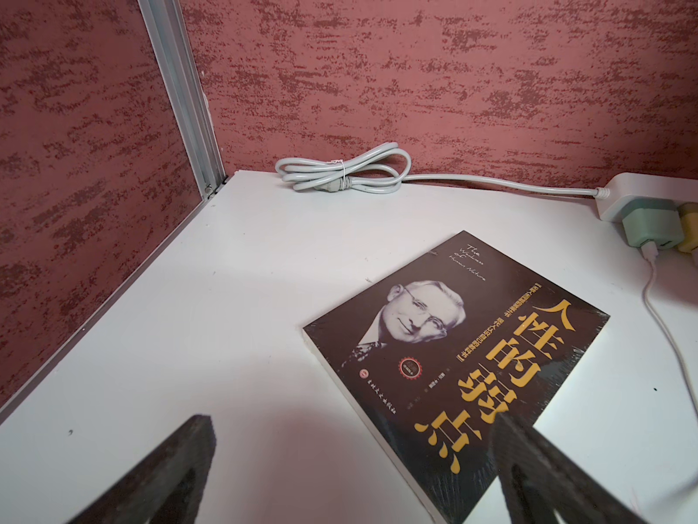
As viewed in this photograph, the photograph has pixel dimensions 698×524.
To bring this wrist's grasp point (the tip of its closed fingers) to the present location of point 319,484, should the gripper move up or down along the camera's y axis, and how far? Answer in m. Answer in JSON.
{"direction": "down", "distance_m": 0.070}

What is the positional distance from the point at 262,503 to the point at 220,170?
1.439 feet

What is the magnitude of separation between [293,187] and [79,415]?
0.314 m

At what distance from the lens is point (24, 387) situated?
0.864 feet

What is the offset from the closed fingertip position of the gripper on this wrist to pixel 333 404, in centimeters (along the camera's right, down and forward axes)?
(-1.2, 4.2, 10.6)

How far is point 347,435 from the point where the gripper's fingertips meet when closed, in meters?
0.107

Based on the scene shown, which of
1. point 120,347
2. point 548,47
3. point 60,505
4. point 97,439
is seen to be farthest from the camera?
point 548,47

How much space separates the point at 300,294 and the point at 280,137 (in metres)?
0.267

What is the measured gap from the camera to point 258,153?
46.0 cm

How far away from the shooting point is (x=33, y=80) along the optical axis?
0.806 ft

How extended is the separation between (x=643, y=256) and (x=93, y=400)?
1.706 feet

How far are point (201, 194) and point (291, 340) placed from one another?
13.71 inches

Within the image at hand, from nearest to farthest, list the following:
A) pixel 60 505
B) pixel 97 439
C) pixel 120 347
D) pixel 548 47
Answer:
pixel 60 505 < pixel 97 439 < pixel 120 347 < pixel 548 47

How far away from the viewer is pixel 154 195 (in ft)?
1.272

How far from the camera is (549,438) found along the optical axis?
18.8 centimetres

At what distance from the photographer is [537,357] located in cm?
21.5

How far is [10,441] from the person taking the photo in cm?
18.7

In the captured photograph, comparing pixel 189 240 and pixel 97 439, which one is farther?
pixel 189 240

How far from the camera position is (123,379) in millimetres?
216

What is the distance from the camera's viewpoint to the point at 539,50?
1.080 feet

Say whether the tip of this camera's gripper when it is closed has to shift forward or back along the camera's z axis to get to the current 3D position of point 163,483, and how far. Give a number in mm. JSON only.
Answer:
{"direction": "back", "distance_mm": 24}

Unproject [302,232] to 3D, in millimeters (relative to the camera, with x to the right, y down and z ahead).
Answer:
(-54, -32, 344)

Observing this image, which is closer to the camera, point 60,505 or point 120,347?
point 60,505

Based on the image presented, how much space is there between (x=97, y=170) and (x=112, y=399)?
22.9 cm

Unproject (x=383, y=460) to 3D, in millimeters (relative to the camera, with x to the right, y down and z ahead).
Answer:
(21, 112, 178)

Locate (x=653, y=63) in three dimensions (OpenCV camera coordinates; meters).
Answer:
(0.340, -0.207, 0.319)

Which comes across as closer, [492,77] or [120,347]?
[120,347]
